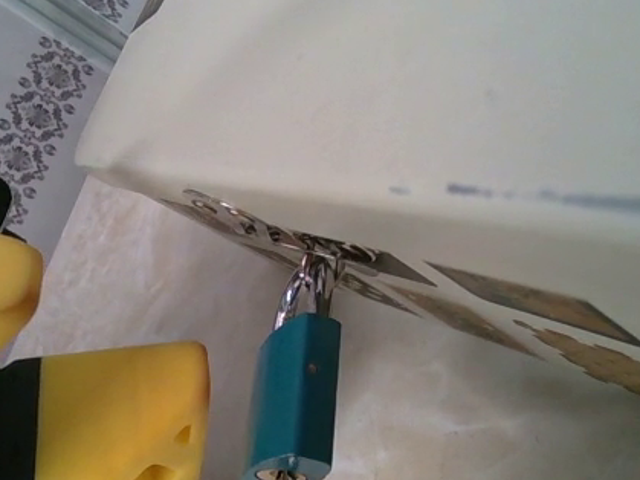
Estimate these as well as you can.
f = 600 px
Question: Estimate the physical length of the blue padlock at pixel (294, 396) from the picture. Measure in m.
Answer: Roughly 0.038 m at its longest.

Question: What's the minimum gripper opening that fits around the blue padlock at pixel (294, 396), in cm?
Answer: About 1.4 cm across.

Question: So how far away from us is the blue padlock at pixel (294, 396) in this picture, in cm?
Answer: About 9.2 cm.

